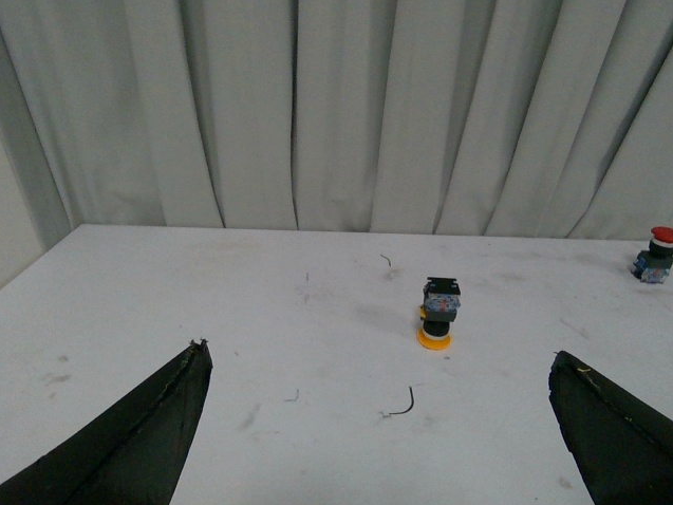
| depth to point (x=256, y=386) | 0.418 meters |
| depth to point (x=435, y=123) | 0.577 meters |
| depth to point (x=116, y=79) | 0.568 meters |
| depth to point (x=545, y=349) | 0.478 meters |
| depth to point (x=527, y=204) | 0.659 meters |
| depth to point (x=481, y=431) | 0.380 meters |
